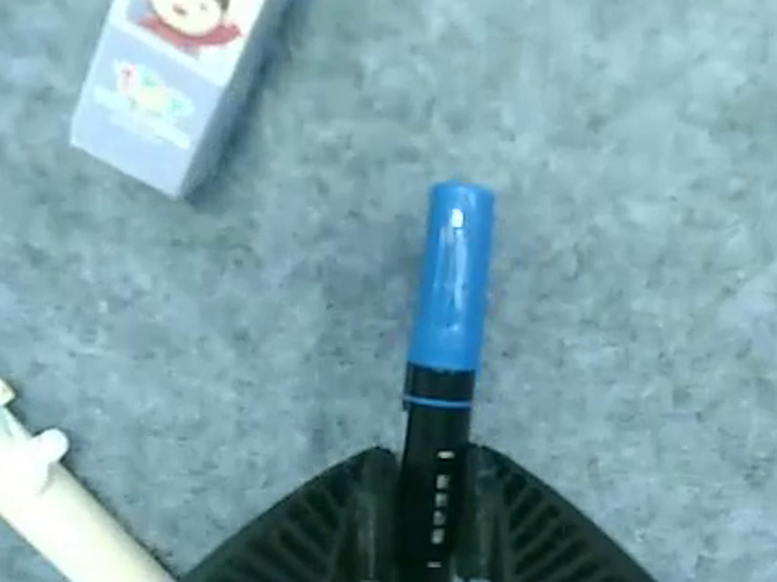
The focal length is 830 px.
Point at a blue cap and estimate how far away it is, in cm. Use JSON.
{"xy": [456, 255], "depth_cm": 11.4}
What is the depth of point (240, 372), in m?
0.138
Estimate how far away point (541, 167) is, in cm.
12.2
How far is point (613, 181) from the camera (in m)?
0.123
